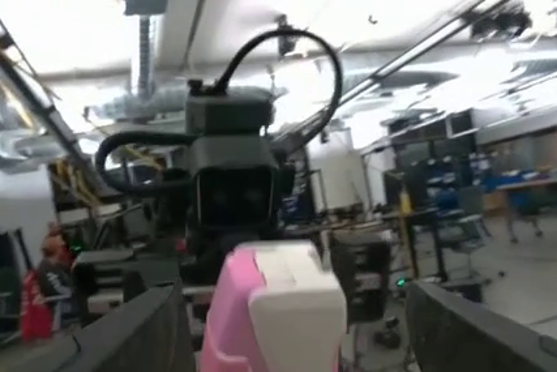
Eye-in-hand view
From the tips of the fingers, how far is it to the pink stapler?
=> 3.0 centimeters.
